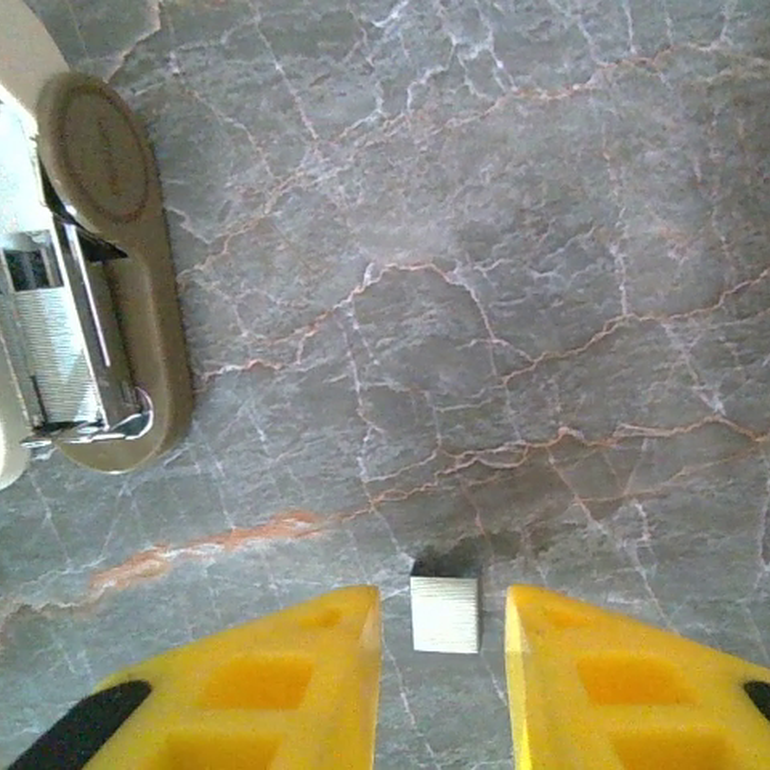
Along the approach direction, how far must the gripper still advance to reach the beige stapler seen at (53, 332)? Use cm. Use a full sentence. The axial distance from the jaws to the beige stapler seen at (53, 332) is 2.6 centimeters.
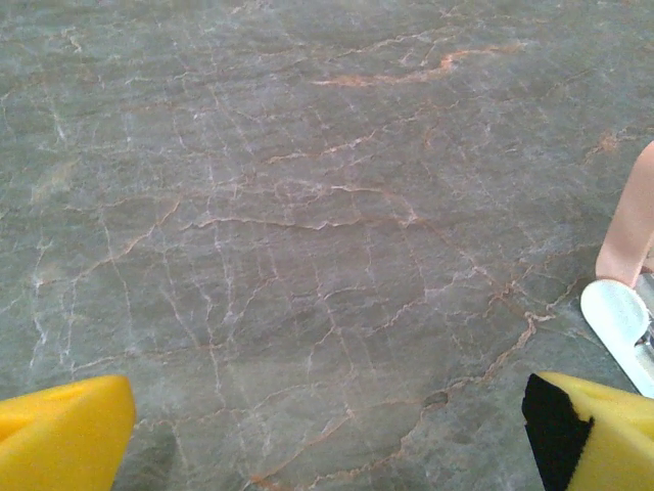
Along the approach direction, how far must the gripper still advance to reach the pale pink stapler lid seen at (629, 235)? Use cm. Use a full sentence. The axial distance from the jaws to the pale pink stapler lid seen at (629, 235) is 6.9 centimeters.
